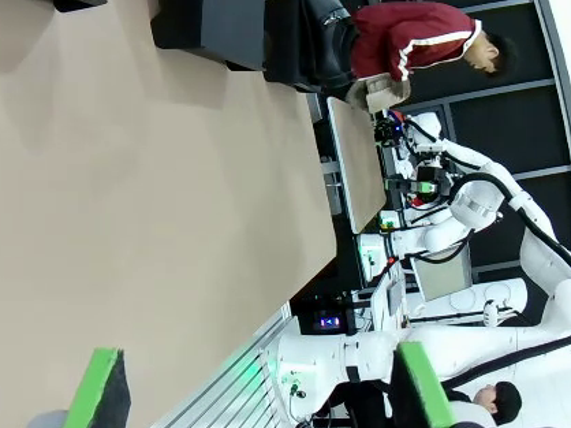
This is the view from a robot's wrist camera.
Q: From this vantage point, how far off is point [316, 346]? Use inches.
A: ~42.1 in.
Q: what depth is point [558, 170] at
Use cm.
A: ~417.5 cm.
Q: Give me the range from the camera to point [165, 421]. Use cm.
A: ~68.0 cm.
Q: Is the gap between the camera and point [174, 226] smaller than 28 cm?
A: Nope.
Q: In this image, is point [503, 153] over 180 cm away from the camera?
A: Yep.
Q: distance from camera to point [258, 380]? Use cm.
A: ~99.3 cm.
